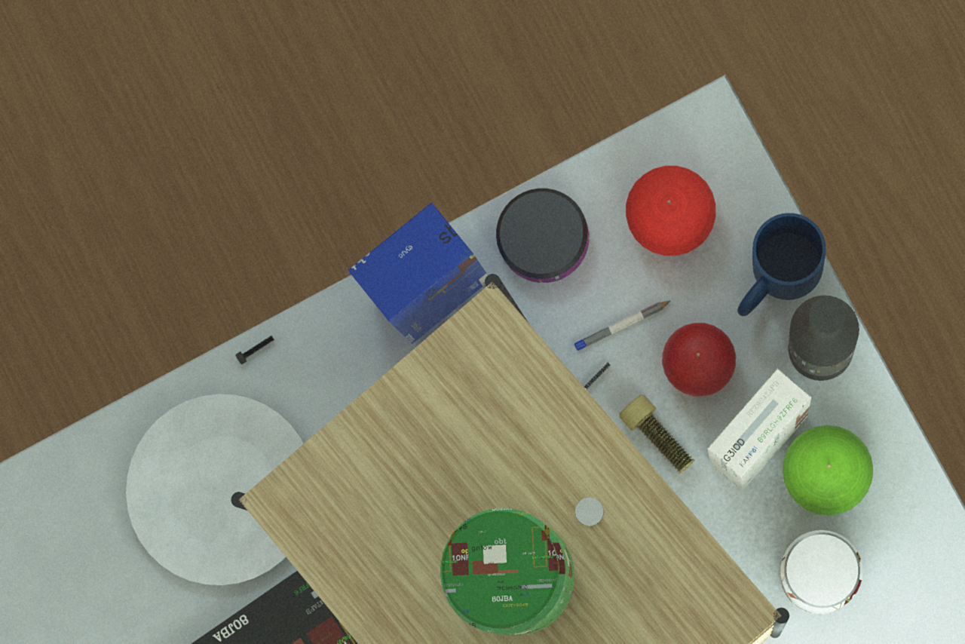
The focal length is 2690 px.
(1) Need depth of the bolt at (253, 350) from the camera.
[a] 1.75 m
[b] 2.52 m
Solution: [b]
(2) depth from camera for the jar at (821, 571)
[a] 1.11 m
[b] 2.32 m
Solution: [b]
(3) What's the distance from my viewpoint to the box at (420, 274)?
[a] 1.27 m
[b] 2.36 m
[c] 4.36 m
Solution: [b]
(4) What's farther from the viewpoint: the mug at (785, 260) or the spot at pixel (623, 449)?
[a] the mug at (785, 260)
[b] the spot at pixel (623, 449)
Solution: [a]
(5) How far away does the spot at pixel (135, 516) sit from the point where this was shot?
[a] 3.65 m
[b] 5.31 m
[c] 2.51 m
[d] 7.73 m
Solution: [c]
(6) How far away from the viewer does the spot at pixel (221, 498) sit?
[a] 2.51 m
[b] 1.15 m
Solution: [a]
